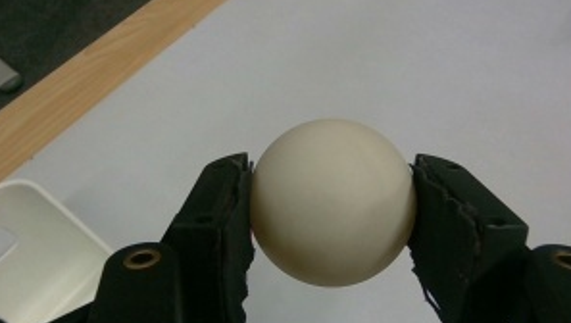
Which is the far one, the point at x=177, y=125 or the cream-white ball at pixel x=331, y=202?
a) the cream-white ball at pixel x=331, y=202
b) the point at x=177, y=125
b)
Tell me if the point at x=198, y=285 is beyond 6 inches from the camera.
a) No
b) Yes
a)
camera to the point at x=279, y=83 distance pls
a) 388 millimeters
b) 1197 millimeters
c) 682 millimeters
a)
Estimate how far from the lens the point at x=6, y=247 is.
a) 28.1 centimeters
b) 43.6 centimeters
a)
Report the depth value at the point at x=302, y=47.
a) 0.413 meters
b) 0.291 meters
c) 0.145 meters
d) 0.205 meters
a)
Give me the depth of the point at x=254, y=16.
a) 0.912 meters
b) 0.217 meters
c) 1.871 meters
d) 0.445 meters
d)
